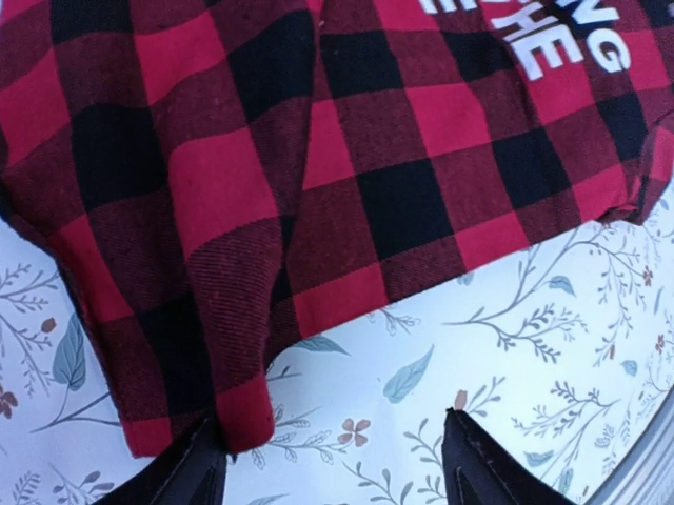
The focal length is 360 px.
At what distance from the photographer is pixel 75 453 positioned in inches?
4.32

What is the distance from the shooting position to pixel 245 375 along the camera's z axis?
9.6cm

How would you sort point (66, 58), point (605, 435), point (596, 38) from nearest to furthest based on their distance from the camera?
point (66, 58)
point (596, 38)
point (605, 435)

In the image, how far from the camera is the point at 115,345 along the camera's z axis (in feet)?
0.378

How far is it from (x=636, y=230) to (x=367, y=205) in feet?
0.747

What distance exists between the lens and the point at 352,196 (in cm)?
14.6

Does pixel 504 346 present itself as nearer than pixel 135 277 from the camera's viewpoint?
No

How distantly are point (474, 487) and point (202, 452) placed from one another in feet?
0.222

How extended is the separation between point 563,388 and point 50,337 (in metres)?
0.266

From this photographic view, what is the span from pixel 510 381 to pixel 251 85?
18.2 cm

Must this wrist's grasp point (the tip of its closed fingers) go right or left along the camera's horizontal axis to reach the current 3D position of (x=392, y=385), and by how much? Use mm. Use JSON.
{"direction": "right", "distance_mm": 25}

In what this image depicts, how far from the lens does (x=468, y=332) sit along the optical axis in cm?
16.0

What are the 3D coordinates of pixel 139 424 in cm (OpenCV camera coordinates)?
(-7.6, 6.9, 11.5)

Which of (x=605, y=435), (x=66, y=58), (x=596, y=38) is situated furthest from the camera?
(x=605, y=435)

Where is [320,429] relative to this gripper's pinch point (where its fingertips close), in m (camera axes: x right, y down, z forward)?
(-0.006, 0.025, 0.044)

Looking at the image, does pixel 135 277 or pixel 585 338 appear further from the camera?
pixel 585 338

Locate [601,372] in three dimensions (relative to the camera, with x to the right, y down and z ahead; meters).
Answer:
(0.177, 0.083, 0.182)

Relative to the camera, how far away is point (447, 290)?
159 millimetres

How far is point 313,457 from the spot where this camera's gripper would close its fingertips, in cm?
5.7

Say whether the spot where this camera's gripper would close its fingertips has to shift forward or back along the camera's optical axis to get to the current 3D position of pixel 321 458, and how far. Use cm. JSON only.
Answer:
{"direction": "forward", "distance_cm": 4.3}

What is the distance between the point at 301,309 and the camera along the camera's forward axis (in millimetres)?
140

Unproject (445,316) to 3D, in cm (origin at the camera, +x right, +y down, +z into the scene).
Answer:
(5.2, 3.2, 15.8)

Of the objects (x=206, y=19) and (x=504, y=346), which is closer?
(x=206, y=19)

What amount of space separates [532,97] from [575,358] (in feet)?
0.510

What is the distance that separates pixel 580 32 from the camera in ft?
0.501

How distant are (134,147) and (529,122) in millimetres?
194

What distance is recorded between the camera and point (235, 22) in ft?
0.403
